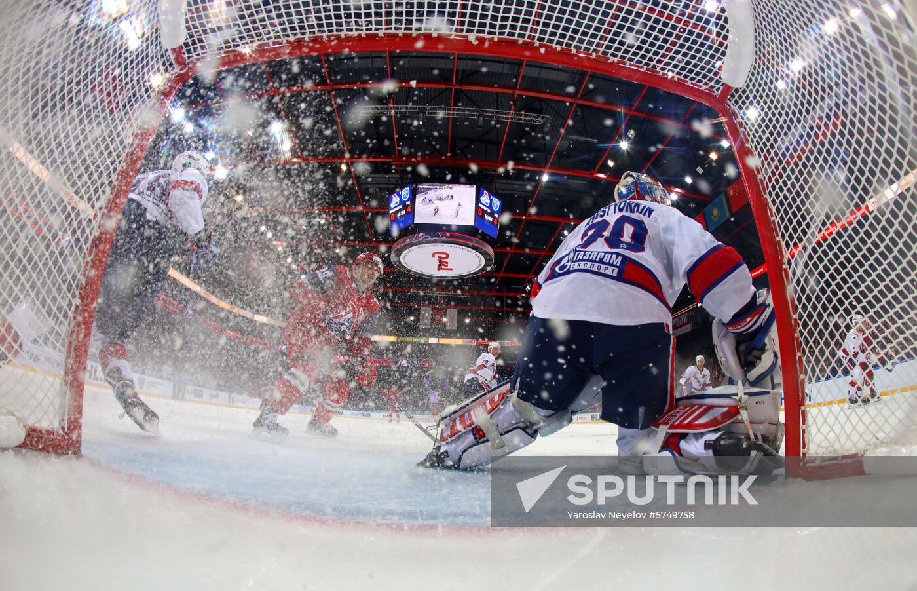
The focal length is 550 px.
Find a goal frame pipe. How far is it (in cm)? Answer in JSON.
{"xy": [483, 50], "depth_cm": 186.1}
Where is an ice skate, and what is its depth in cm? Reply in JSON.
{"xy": [133, 403], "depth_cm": 215.0}
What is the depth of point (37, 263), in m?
1.51
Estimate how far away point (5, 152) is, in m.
1.44
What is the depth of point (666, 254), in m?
1.57
